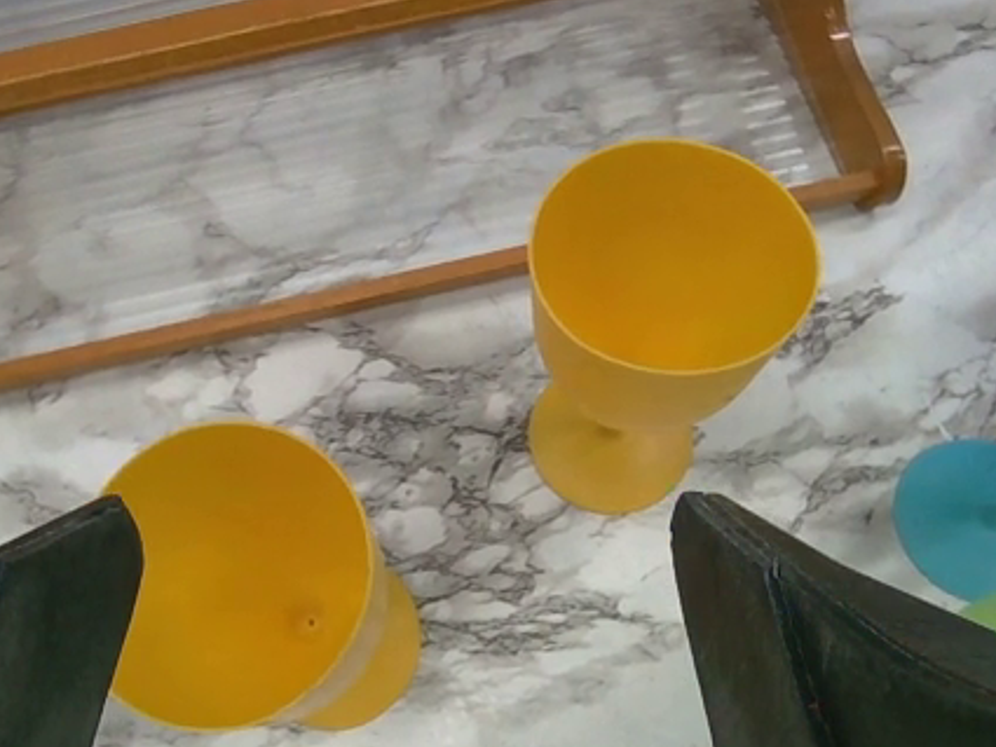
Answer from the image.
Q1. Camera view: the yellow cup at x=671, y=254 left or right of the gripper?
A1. I'm going with right.

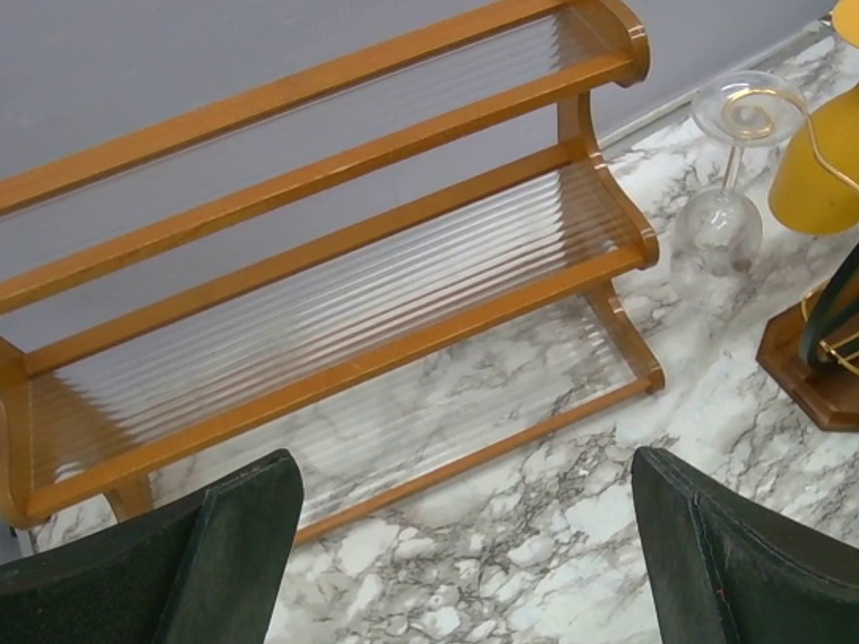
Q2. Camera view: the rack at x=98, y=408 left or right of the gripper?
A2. I'm going with left.

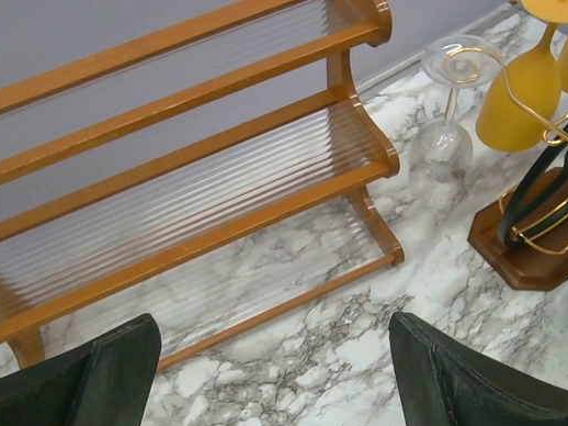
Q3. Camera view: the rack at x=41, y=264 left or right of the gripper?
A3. I'm going with left.

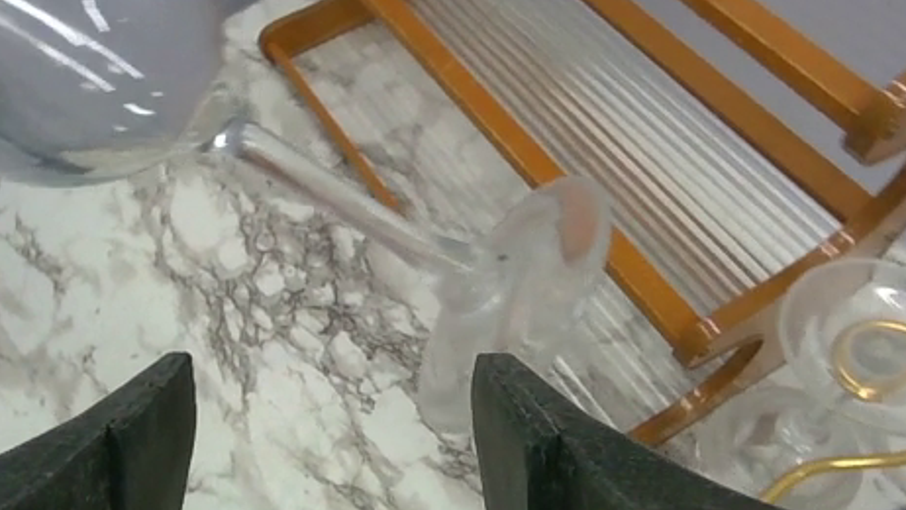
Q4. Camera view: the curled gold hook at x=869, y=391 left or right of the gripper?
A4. I'm going with right.

